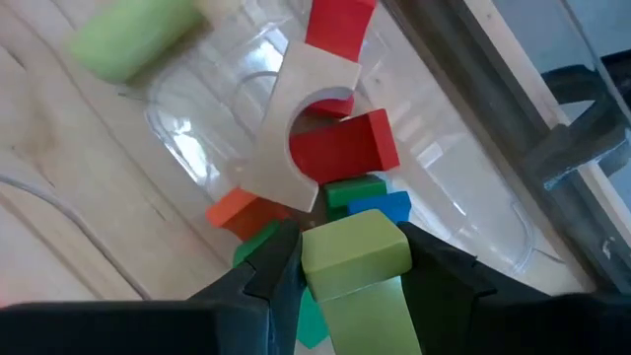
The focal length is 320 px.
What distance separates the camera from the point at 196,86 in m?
0.178

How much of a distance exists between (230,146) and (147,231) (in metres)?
0.070

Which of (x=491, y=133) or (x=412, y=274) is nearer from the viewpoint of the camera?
(x=412, y=274)

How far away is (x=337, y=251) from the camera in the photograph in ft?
0.292

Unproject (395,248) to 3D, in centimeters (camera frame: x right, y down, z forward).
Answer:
(2.0, 1.8, 8.6)

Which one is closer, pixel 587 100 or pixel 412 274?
pixel 412 274

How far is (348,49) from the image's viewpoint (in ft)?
0.502

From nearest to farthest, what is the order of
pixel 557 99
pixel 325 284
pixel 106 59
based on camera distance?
pixel 325 284, pixel 106 59, pixel 557 99

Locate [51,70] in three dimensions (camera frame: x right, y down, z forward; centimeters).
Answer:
(-14.7, -5.9, 17.3)

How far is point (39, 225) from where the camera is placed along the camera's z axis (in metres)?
0.182

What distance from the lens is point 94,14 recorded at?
171mm

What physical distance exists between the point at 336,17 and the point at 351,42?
1.4cm

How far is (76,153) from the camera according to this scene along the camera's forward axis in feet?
0.587

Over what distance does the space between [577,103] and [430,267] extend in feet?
0.547

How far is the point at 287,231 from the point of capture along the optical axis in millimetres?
95

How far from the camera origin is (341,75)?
120 mm

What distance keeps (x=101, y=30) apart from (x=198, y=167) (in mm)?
80

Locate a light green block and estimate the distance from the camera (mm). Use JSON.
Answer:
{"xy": [357, 265], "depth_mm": 85}
